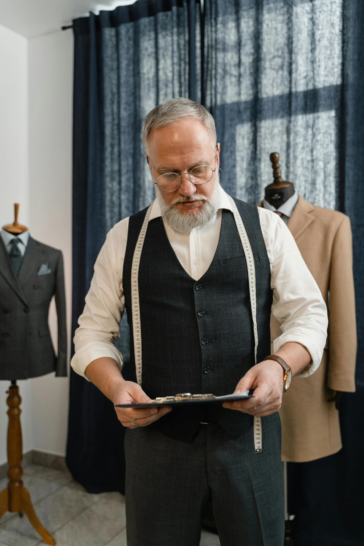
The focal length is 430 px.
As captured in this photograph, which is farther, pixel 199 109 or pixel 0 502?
pixel 0 502

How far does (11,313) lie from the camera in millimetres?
2225

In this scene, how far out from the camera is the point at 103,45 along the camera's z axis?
102 inches

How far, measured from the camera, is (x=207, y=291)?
1.18m

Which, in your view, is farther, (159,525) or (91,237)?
(91,237)

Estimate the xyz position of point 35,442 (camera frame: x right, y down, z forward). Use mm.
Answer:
(-1056, 1217, 3105)

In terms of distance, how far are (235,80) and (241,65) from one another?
76 mm

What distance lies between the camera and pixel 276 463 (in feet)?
4.03

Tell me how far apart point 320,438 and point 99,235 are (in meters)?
1.68

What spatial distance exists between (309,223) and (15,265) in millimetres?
1495

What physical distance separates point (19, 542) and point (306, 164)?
2427mm

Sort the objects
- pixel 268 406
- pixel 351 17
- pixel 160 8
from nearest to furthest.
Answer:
pixel 268 406 → pixel 351 17 → pixel 160 8

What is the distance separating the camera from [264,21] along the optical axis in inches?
86.4

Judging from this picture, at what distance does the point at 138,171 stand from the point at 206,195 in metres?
1.44

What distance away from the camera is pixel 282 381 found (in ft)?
3.45

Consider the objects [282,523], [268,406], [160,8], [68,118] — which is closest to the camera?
[268,406]

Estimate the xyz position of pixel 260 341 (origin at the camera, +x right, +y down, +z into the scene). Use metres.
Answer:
(0.22, 0.19, 1.23)

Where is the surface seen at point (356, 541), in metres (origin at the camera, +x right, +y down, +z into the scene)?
(0.85, 1.31, 2.11)

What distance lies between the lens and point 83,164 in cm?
270

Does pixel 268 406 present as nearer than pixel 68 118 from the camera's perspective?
Yes

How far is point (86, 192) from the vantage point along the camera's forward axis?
106 inches

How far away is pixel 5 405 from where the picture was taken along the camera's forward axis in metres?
2.84

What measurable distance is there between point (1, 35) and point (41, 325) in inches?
77.0
